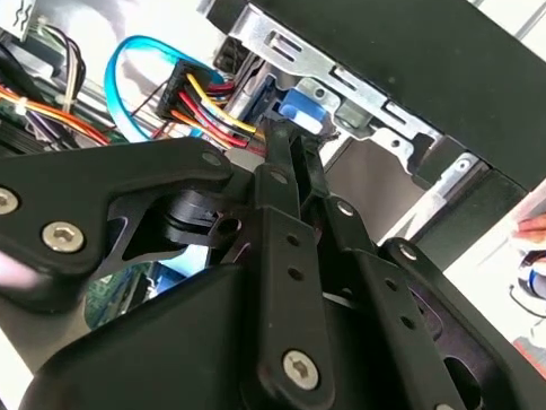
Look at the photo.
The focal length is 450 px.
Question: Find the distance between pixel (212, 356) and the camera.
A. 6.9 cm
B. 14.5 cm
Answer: A. 6.9 cm

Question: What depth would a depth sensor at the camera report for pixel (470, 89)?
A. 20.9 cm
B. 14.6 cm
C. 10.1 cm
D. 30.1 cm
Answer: B. 14.6 cm

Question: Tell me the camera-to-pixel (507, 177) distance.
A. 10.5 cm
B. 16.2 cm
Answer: B. 16.2 cm

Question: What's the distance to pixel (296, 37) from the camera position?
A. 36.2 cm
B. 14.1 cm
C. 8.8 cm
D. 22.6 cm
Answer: B. 14.1 cm

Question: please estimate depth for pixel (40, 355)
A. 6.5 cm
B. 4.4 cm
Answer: A. 6.5 cm

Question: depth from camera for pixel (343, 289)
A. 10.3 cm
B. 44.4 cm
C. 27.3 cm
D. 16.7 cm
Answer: A. 10.3 cm

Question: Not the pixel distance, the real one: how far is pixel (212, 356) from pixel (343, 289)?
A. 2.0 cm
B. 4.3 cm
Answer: B. 4.3 cm

